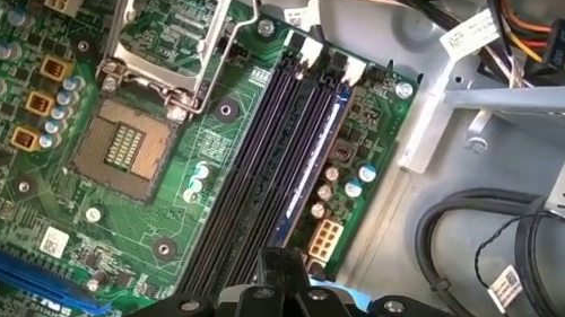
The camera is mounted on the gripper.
would the CPU socket seen at column 130, row 144 be more than 6cm across
Format: JSON

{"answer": false}

How far is the ram seen at column 322, row 147 from where the picture was taken (cm)? Format: JSON

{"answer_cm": 18.7}

what depth is the white connector seen at column 324, row 239 at
(in cm) Format: JSON

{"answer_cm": 20.8}

